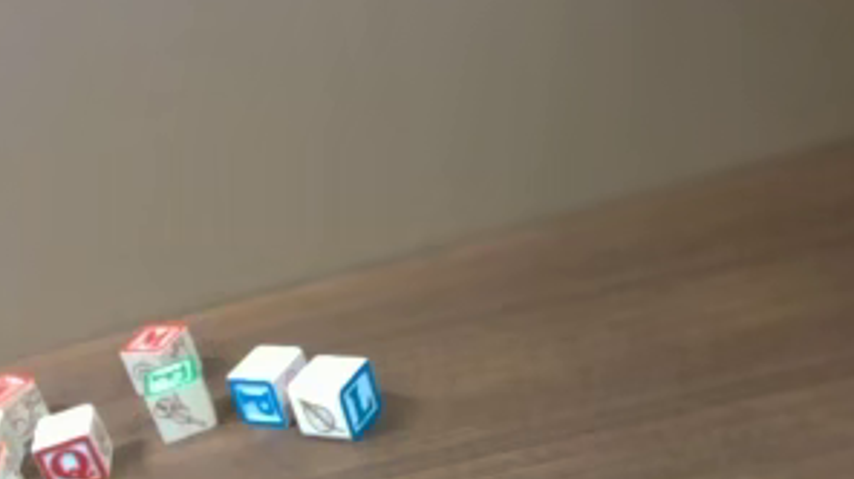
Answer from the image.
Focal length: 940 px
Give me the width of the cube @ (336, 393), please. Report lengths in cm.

4.3

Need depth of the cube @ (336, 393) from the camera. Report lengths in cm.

44.5

